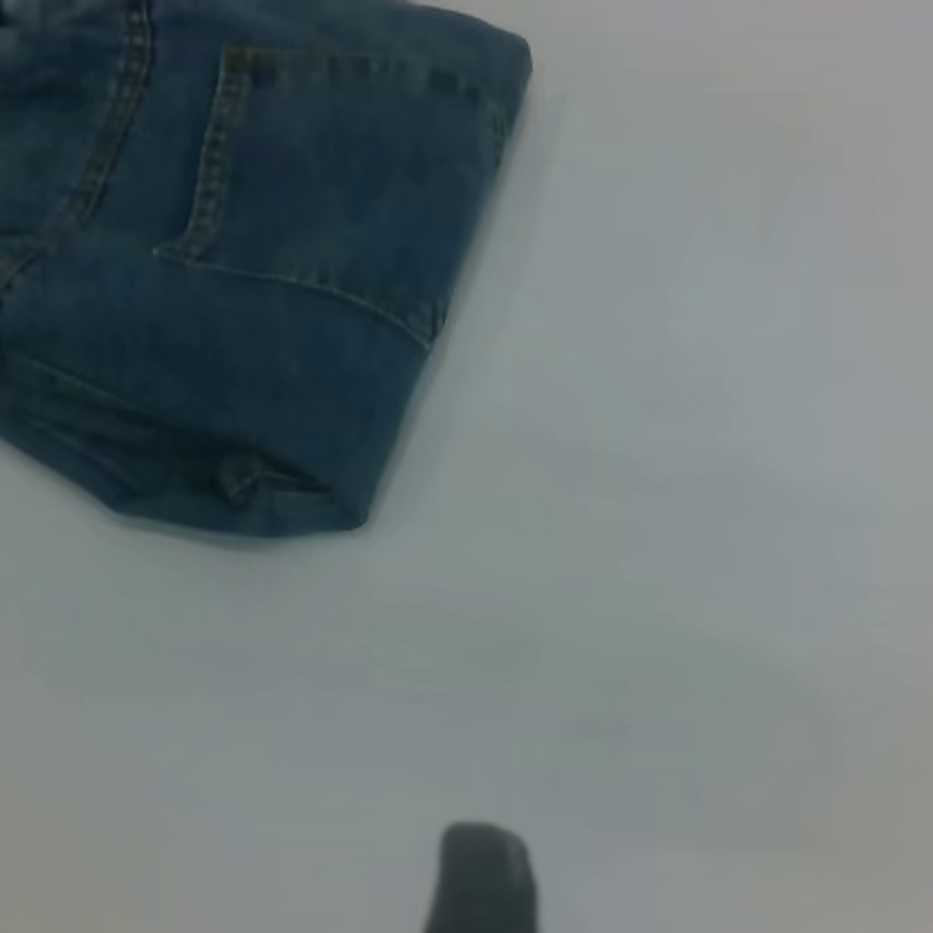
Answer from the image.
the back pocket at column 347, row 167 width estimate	104mm
